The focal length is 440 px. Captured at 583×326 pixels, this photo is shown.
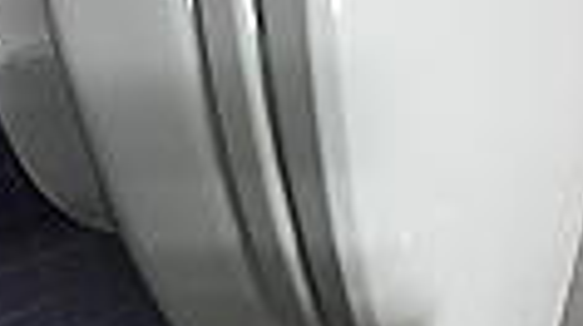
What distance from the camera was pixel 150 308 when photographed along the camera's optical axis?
1.978 ft

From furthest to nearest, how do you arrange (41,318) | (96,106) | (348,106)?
(41,318)
(96,106)
(348,106)

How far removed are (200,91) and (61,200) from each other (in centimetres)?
43.0

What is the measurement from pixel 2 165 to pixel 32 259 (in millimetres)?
105

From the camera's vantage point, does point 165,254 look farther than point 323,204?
Yes

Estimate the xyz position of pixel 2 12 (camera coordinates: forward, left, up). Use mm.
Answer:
(444, 264, 137)

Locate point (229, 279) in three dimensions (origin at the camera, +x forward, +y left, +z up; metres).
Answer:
(0.150, 0.021, -0.040)

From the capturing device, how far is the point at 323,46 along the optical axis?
109 mm

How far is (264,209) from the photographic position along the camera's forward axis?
0.127 metres

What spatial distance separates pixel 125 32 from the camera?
0.131m

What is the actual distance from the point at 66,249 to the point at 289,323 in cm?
45.4

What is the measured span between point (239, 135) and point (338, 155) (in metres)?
0.028

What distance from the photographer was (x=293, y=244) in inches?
5.12

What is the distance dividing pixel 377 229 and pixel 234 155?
0.048m

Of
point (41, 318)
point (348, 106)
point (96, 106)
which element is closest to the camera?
point (348, 106)

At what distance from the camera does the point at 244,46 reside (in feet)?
0.375

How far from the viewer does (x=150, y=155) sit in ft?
0.467

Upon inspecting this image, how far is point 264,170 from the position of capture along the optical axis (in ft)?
0.402

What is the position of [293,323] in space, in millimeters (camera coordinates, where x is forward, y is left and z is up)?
(148, -1, -55)

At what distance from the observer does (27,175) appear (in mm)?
493

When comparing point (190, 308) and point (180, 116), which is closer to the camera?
point (180, 116)
